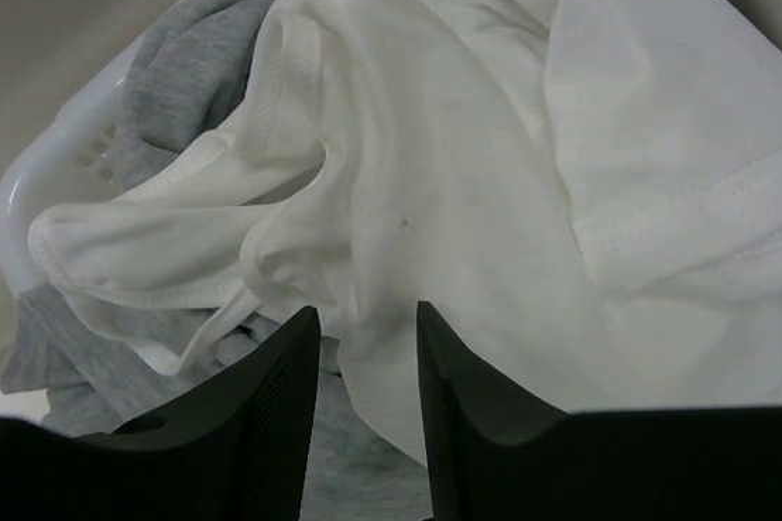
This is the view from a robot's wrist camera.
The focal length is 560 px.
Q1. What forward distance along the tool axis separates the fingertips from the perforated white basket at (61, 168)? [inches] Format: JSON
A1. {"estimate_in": 4.6}

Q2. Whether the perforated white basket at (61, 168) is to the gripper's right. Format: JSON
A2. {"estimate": false}

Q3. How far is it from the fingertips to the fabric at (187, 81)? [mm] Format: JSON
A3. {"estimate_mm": 89}

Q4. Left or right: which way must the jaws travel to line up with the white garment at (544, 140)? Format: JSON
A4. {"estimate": "right"}

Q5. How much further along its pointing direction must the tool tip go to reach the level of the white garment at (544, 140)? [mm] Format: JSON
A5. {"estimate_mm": 32}

